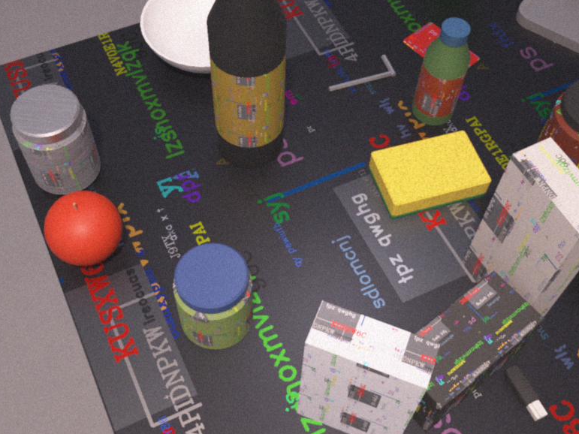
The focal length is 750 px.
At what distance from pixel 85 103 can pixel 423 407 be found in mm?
523

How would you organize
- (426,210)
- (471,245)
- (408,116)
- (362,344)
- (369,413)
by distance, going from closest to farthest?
(362,344) < (369,413) < (471,245) < (426,210) < (408,116)

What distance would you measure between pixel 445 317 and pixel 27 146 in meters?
0.44

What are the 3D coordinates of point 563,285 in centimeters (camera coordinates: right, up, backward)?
(25.4, -6.4, -69.2)

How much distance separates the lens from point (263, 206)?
820 millimetres

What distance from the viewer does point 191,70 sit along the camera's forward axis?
0.88 meters

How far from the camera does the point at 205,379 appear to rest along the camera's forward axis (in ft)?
2.34

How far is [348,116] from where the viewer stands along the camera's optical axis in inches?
35.07

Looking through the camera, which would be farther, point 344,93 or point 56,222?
point 344,93

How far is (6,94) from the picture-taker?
895 mm

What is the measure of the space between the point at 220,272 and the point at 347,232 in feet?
0.61

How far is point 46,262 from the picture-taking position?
65.16 inches

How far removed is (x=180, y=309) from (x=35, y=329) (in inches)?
39.43

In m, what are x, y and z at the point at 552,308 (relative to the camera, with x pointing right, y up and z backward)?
(0.269, -0.094, -0.763)

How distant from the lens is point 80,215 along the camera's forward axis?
0.72 meters

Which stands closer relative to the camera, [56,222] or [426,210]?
[56,222]

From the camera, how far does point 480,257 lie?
74.7 centimetres
